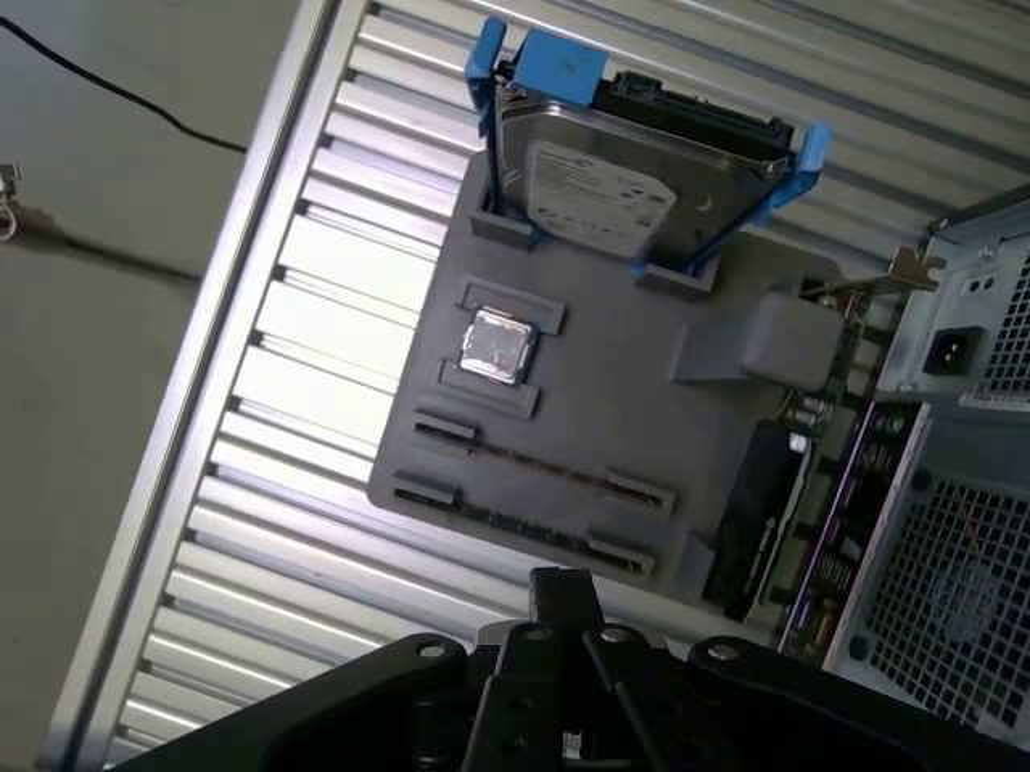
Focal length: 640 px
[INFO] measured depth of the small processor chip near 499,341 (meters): 0.339
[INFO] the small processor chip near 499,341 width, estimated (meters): 0.035
